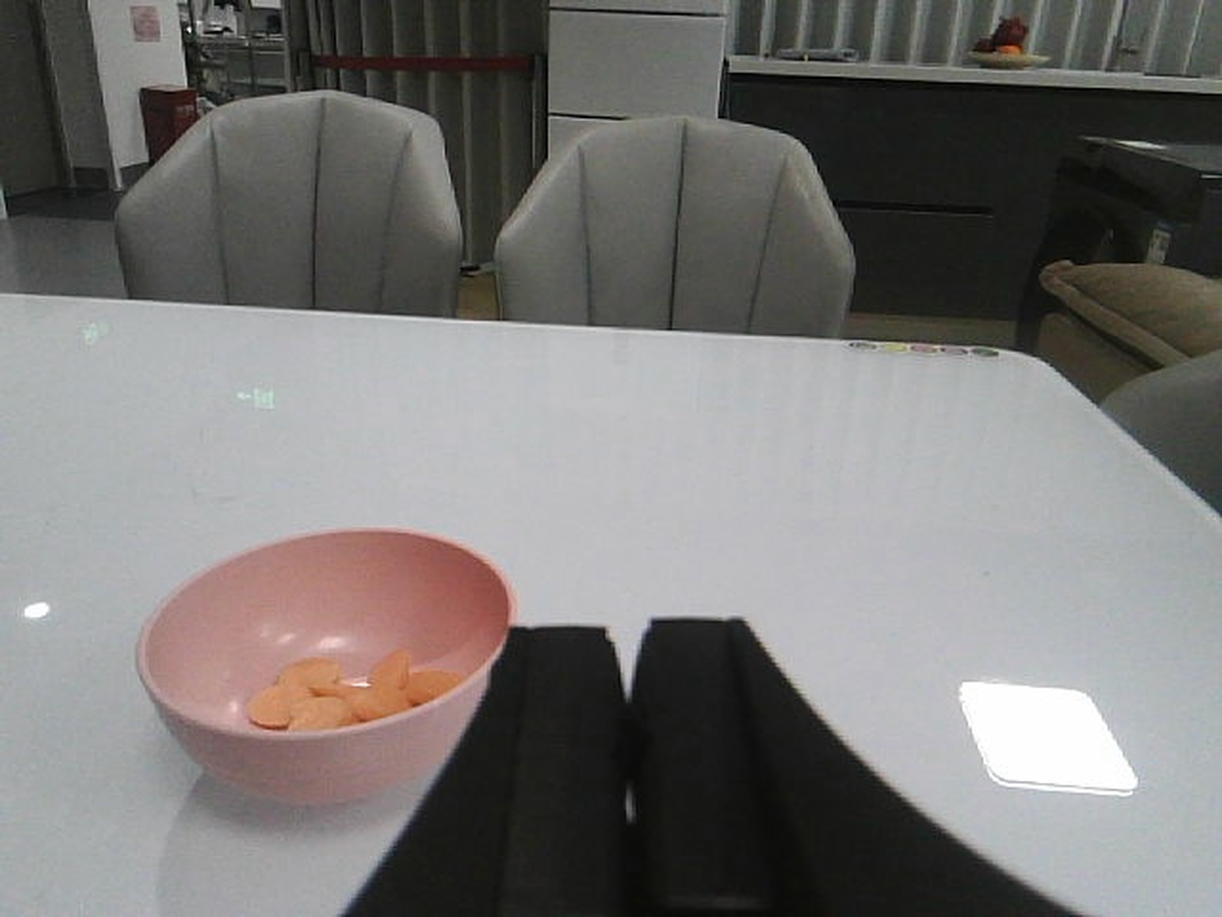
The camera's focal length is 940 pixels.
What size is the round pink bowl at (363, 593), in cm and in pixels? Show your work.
True span ≈ 12.8 cm
Edge pixels: (163, 721), (514, 604)
Apparent span = √((514 - 163)² + (721 - 604)²) = 370 px
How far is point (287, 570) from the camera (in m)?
0.407
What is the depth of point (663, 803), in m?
0.094
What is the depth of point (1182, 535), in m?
0.558
